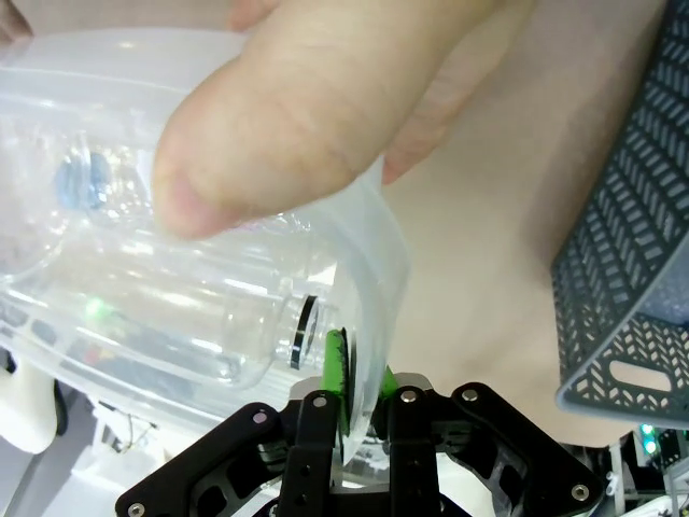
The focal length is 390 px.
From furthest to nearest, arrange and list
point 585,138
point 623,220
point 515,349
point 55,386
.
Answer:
point 55,386 → point 515,349 → point 585,138 → point 623,220

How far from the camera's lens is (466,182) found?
0.899 ft

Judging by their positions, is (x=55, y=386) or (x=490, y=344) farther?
(x=55, y=386)

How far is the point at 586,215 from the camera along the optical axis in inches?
10.04

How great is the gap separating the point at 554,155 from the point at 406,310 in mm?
199

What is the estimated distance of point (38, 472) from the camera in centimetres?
100.0

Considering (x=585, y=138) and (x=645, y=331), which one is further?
(x=645, y=331)

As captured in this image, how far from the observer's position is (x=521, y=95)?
222 mm

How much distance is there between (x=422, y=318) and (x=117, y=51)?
0.363 metres

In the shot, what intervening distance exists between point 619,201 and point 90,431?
1.492 metres

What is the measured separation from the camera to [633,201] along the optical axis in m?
0.190

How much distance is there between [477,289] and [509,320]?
54 mm

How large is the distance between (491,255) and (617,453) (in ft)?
5.515

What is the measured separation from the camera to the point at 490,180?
10.55 inches

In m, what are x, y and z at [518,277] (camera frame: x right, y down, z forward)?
(0.151, 0.009, 0.318)

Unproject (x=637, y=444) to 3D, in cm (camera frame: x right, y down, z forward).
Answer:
(150.5, 91.1, 145.2)

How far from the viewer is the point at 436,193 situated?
0.286 m

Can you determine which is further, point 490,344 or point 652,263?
point 490,344

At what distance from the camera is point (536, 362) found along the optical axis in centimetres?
38.2

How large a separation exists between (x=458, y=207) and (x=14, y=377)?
74.2cm

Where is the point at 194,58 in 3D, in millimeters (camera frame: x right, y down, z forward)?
(-106, -146, 234)

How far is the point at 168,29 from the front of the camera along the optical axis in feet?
0.774

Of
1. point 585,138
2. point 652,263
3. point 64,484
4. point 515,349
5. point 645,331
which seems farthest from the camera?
point 64,484
